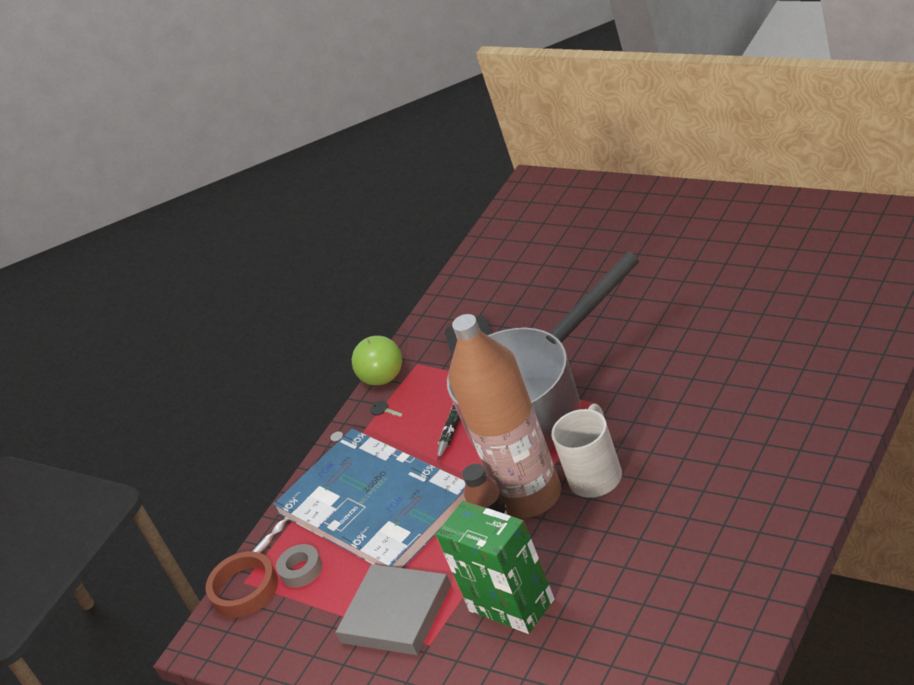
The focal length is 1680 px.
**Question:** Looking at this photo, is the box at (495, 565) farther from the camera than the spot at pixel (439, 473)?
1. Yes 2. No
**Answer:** 2

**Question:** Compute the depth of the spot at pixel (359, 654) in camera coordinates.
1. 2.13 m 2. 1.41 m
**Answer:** 1

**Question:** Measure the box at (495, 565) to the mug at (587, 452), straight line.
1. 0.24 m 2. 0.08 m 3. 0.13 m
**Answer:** 1

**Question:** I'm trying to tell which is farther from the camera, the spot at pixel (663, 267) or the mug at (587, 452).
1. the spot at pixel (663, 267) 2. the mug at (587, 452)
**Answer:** 1

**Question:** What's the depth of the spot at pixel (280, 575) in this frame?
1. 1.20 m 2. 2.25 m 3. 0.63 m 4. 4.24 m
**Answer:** 2

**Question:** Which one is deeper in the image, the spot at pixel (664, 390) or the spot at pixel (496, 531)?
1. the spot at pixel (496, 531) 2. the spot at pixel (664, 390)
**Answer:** 2

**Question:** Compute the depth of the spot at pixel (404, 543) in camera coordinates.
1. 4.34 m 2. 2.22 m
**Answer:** 2

